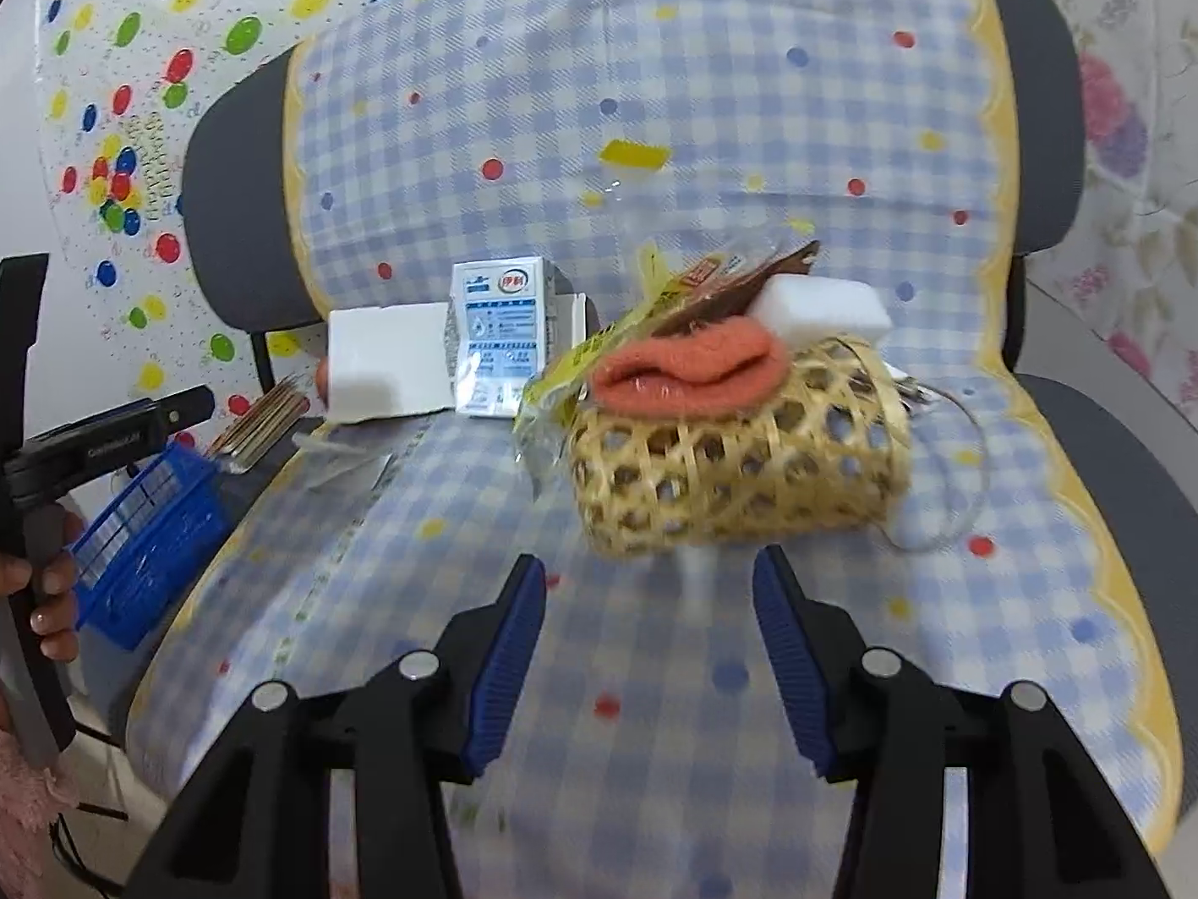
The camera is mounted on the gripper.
**Question:** how wide would u say the orange cloth at (720, 370) is
**Answer:** about 31 millimetres

**Question:** i need the depth for the orange cloth at (720, 370)
**Answer:** about 183 millimetres

**Question:** Can you tell how far the wicker basket at (823, 458) is from the camera?
**Answer:** about 194 millimetres

**Question:** Quick question, how long is the orange cloth at (720, 370)?
**Answer:** about 74 millimetres

